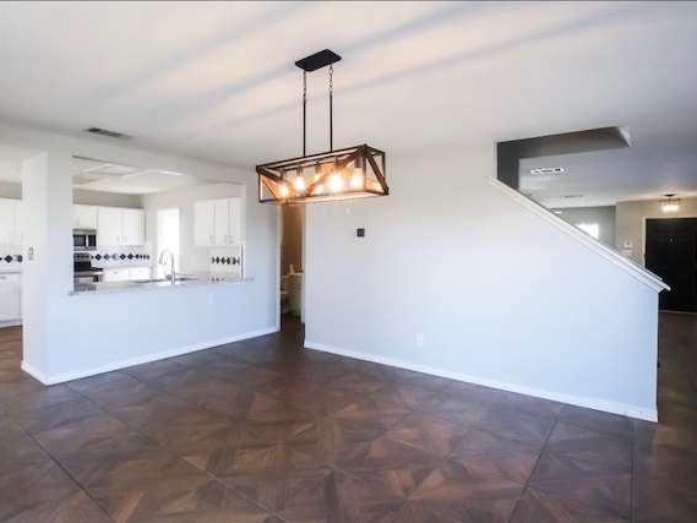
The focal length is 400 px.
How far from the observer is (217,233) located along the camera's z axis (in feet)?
21.9

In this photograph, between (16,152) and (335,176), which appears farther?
(16,152)

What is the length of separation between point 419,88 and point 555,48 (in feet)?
2.85

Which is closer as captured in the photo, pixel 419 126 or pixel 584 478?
pixel 584 478

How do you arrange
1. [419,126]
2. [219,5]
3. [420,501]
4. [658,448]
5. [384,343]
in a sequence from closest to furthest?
[219,5]
[420,501]
[658,448]
[419,126]
[384,343]

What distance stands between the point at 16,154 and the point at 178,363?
108 inches

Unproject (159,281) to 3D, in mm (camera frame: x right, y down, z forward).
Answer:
(-2616, 272, 5727)

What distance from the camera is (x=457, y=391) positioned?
389cm

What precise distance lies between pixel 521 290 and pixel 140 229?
7.61 meters

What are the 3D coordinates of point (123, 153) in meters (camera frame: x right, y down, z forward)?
(-2.48, -1.19, 4.56)

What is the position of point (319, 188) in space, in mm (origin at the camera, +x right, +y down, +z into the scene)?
(-188, -477, 2630)

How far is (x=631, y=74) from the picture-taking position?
2.42 m

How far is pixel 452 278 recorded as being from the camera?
4.24 meters

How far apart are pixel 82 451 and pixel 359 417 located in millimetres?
1950

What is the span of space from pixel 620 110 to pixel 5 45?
404 centimetres

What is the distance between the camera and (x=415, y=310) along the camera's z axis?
4.52 meters

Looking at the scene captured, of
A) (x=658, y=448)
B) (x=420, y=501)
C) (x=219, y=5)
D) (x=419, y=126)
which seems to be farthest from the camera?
(x=419, y=126)

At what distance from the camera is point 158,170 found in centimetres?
496

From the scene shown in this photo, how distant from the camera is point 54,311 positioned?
409 centimetres

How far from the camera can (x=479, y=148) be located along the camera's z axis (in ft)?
13.2

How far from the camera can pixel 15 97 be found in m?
3.05

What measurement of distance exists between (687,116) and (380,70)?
103 inches

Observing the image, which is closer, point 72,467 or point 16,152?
point 72,467
